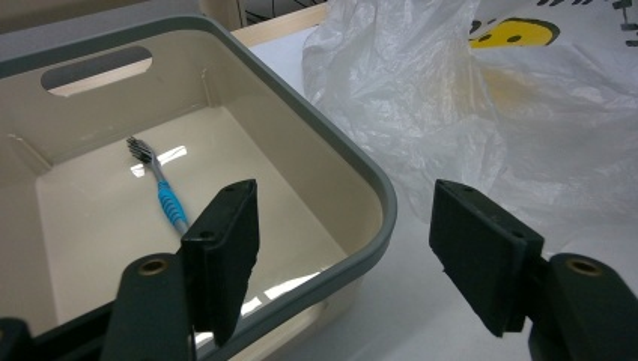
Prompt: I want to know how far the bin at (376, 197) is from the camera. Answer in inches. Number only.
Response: 6.4

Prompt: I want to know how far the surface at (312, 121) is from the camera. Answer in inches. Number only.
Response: 7.6

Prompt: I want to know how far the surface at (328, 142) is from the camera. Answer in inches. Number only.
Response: 7.3

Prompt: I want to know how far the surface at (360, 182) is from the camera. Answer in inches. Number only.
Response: 6.8

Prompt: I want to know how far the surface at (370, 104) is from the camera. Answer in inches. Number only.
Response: 8.2

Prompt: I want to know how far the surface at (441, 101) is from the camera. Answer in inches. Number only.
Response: 7.5

